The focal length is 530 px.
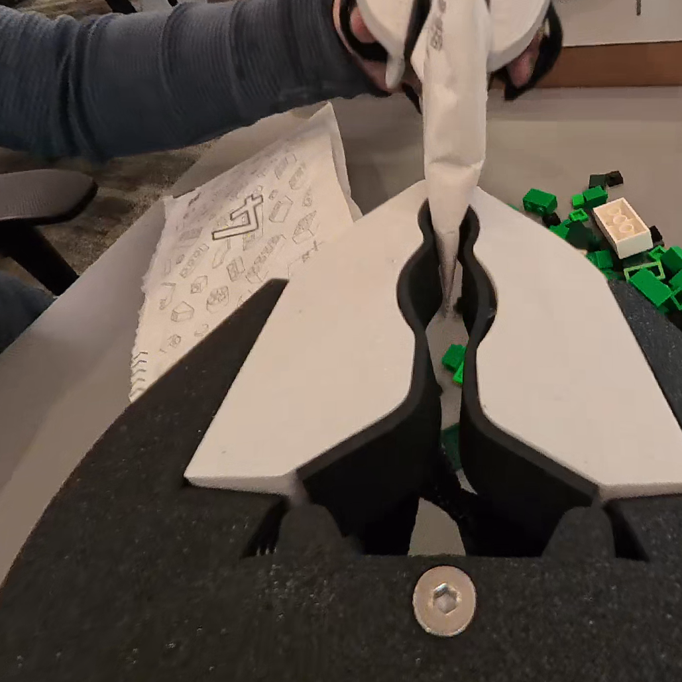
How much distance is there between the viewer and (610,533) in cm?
5.8

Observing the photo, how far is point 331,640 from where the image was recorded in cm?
5.4

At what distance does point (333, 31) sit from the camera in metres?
0.29

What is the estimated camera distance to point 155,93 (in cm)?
35.1

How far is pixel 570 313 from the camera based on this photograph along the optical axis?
0.08 m

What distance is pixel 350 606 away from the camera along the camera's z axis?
56mm

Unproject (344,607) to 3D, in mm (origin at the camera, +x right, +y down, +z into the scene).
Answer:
(2, 23, 56)

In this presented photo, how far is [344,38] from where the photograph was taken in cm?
27.7

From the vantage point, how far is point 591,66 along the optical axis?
0.967 feet

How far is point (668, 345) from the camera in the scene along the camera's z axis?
0.07m
